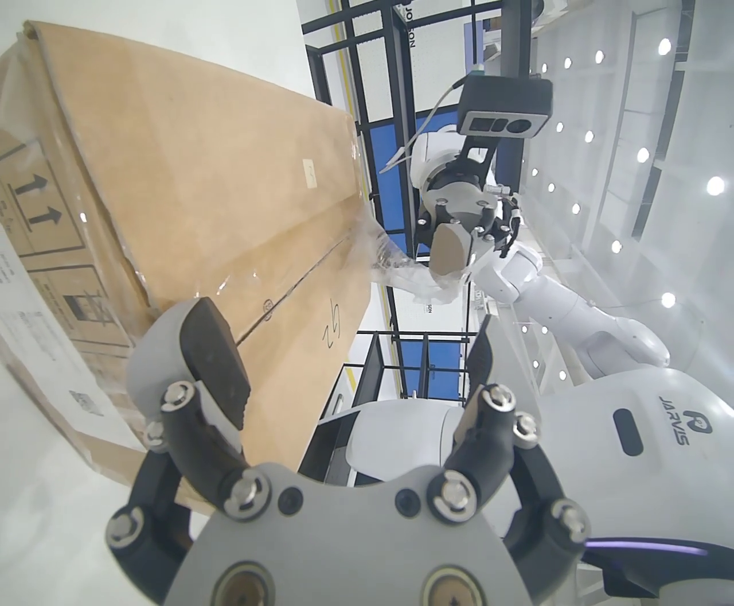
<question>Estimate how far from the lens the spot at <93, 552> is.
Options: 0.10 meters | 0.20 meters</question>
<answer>0.20 meters</answer>
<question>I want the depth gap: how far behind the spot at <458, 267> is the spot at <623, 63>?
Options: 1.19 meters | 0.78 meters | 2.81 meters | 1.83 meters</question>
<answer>2.81 meters</answer>
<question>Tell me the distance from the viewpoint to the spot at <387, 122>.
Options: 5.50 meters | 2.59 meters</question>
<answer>2.59 meters</answer>
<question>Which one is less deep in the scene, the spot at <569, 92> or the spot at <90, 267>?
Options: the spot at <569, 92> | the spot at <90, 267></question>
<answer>the spot at <90, 267></answer>
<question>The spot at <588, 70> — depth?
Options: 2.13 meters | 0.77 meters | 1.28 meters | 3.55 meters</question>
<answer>3.55 meters</answer>
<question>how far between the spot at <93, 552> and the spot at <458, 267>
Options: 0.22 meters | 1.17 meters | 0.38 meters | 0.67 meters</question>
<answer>0.38 meters</answer>
